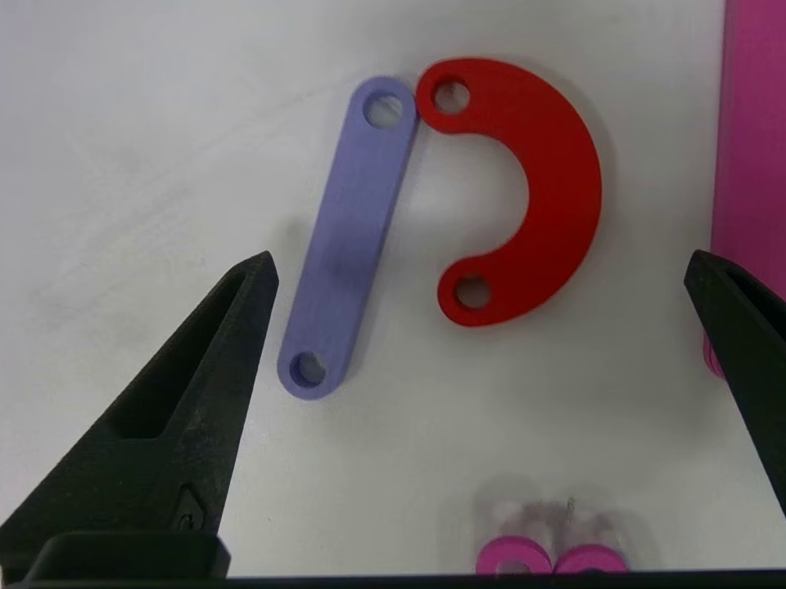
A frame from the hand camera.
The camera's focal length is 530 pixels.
gripper aperture needed for the purple bar at (349, 237)? 19 mm
How long is the purple bar at (349, 237) from one end to the other? 88 mm
